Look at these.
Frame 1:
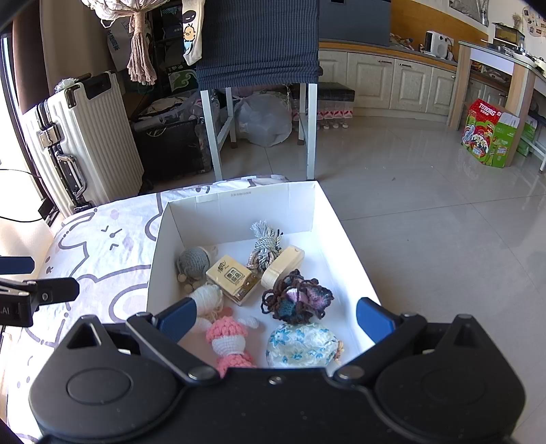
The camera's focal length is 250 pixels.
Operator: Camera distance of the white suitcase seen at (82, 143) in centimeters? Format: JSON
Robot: {"result_cm": 48.7}
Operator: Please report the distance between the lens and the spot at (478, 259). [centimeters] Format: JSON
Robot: {"result_cm": 63.0}
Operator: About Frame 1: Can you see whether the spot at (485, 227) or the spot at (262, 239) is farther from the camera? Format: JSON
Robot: {"result": "spot at (485, 227)"}
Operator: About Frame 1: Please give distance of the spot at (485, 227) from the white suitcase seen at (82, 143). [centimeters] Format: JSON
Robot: {"result_cm": 133.8}
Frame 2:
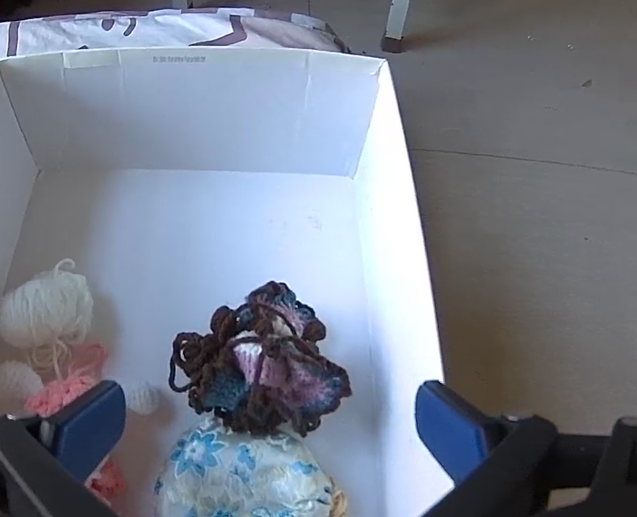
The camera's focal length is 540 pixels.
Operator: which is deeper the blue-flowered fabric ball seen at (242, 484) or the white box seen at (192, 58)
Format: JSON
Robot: {"result": "white box"}
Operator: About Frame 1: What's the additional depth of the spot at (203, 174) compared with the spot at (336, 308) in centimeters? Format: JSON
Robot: {"result_cm": 61.1}
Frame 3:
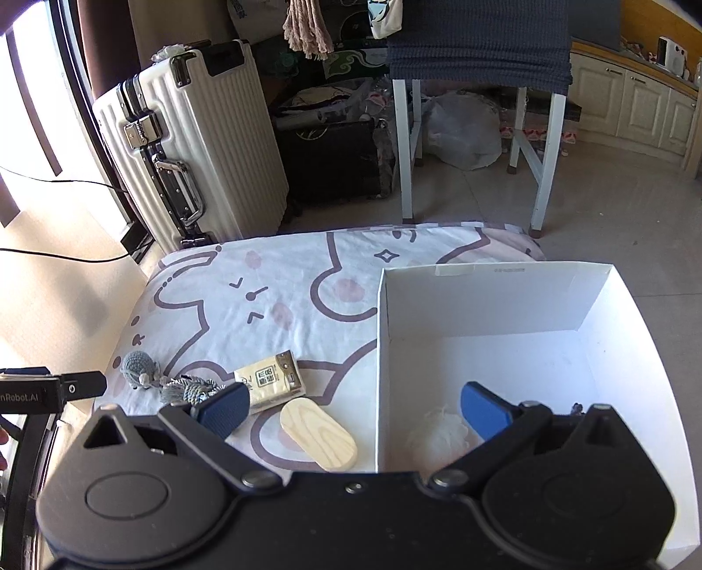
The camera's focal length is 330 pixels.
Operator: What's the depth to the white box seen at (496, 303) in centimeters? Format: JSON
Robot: {"result_cm": 33.0}
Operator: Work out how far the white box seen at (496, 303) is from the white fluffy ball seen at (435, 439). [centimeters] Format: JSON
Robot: {"result_cm": 16.1}
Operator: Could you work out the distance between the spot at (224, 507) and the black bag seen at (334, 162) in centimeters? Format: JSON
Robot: {"result_cm": 86.8}
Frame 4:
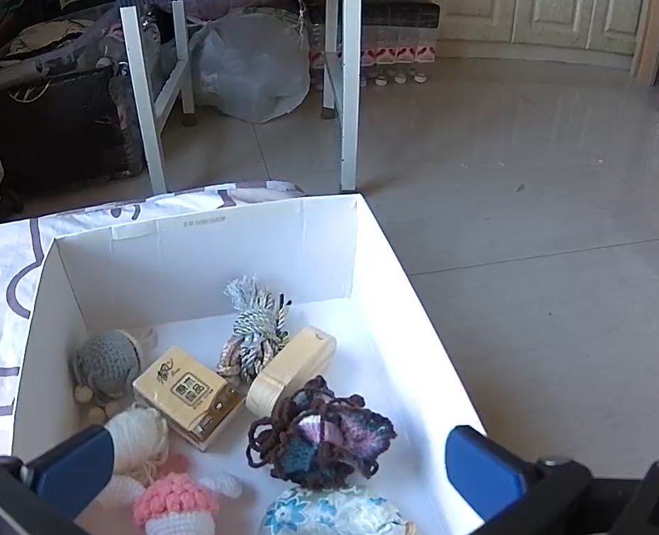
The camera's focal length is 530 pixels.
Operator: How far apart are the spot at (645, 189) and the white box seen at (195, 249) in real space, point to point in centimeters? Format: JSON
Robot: {"result_cm": 104.4}
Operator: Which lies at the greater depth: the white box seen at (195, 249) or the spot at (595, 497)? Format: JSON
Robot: {"result": "white box seen at (195, 249)"}
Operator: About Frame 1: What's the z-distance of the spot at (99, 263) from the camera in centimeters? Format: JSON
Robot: {"result_cm": 45.4}
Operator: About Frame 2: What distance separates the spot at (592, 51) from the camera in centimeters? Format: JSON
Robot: {"result_cm": 87.1}
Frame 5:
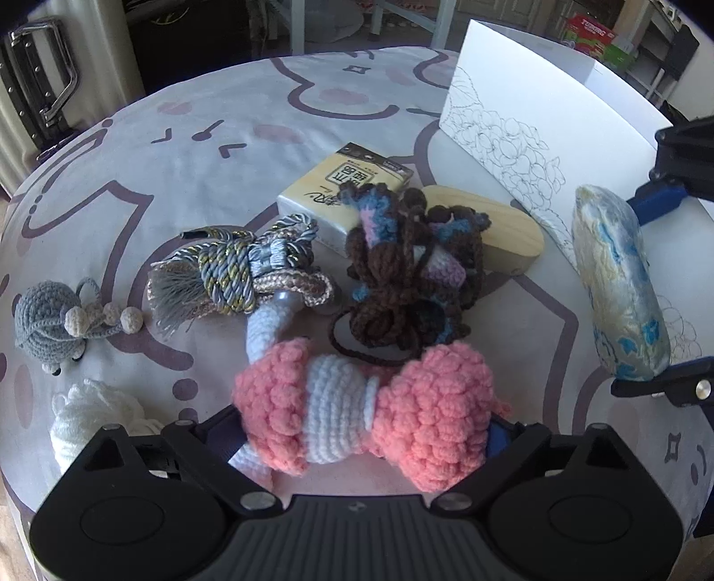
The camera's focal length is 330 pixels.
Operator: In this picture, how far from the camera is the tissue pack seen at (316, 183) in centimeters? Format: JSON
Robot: {"result_cm": 18.5}
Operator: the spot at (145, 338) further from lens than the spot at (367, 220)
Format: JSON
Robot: {"result": true}
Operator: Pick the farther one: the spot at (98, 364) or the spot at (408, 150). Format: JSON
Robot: {"result": "spot at (408, 150)"}
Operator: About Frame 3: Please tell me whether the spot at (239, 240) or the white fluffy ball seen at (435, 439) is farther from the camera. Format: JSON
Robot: {"result": "spot at (239, 240)"}
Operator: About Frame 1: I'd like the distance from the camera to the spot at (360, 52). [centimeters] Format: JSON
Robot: {"result_cm": 118.0}
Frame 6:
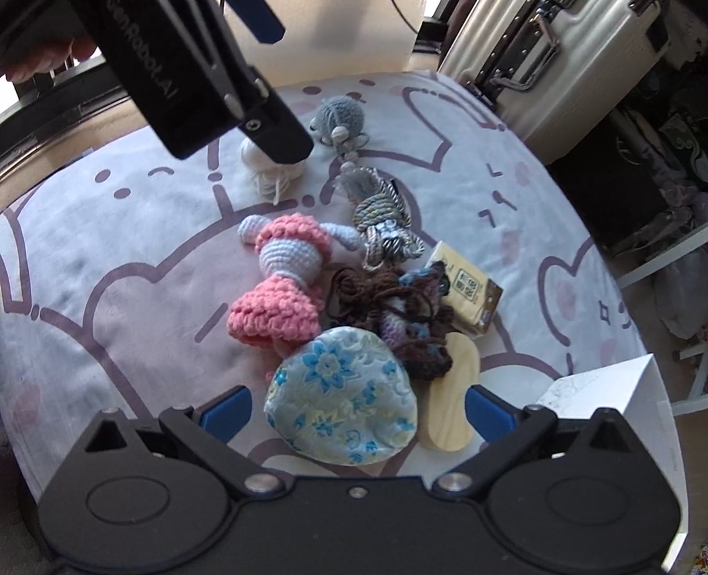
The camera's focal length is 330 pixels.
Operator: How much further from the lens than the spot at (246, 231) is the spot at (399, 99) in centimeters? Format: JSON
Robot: {"result_cm": 13.8}
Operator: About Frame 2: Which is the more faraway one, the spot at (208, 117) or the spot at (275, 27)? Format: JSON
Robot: {"result": "spot at (275, 27)"}
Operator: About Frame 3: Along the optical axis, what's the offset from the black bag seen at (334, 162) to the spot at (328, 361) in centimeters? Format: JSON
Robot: {"result_cm": -43.0}
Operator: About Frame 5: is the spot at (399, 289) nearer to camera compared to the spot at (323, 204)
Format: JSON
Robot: {"result": true}
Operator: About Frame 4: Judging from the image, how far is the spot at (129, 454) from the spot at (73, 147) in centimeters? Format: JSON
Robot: {"result_cm": 76.9}
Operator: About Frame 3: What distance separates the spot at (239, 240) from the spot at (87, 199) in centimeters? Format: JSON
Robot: {"result_cm": 37.4}
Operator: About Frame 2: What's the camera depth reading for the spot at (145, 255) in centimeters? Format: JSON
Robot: {"result_cm": 35.6}
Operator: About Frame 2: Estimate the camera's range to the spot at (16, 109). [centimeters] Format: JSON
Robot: {"result_cm": 32.5}
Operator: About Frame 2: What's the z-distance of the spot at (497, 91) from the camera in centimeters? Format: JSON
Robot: {"result_cm": 75.6}
